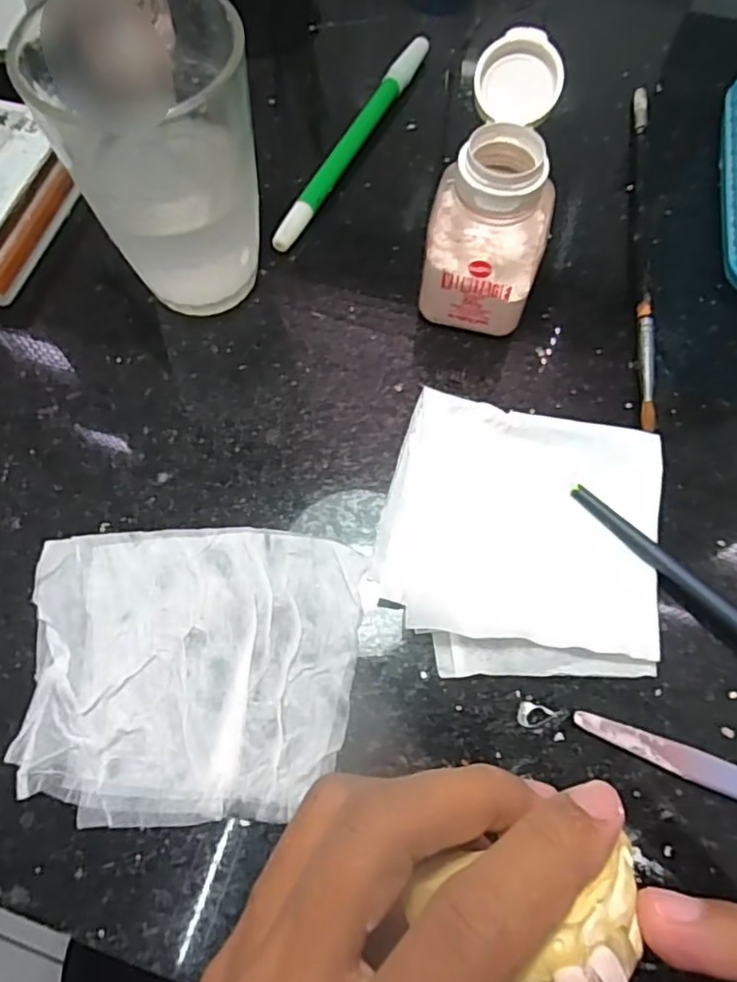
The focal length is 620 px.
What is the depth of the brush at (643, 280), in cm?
26.6
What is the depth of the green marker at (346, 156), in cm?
28.9
